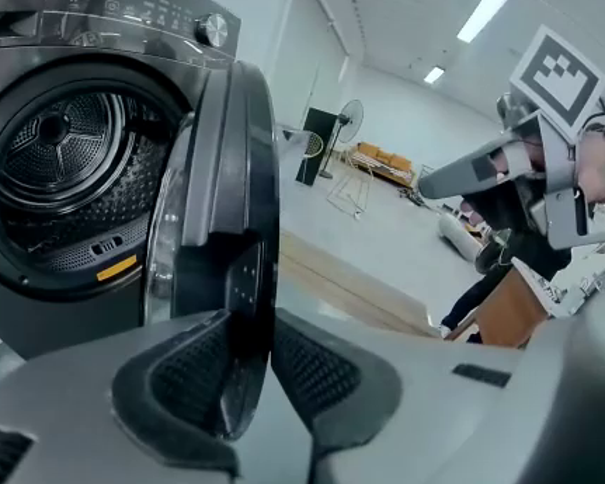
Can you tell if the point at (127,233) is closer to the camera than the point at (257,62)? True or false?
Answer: True.
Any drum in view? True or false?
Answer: True.
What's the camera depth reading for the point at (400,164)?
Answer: 17.6 feet.
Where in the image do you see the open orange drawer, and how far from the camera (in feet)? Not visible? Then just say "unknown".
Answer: unknown
